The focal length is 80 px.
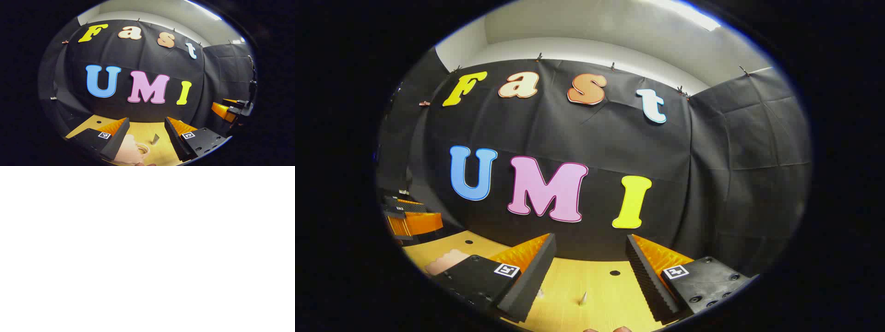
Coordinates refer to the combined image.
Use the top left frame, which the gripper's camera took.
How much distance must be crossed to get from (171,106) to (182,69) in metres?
0.43

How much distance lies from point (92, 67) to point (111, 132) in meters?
0.66

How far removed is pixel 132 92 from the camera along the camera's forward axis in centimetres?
59.5

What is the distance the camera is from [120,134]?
0.07m

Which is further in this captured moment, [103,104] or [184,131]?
[103,104]

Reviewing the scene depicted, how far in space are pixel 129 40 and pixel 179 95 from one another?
74.8 cm

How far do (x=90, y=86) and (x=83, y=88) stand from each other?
0.337 ft

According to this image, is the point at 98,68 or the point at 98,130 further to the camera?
the point at 98,68

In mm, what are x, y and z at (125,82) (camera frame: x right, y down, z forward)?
(-177, -17, 577)

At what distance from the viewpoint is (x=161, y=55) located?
624 millimetres

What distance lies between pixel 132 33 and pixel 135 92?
2.032ft

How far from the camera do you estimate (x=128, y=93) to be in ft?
1.92

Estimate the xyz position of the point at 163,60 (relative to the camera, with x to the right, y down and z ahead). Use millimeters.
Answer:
(154, -242, 633)

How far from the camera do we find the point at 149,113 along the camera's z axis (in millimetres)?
635

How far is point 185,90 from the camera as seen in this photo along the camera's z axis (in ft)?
2.20

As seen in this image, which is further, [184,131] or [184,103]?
[184,103]

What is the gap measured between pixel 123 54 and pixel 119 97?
1.330ft

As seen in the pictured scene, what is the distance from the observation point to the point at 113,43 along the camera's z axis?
0.52 meters

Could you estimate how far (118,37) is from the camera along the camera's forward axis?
0.52 m

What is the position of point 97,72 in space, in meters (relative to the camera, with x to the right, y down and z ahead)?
(-0.423, -0.113, 0.513)

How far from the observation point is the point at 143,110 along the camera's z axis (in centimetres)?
62.3
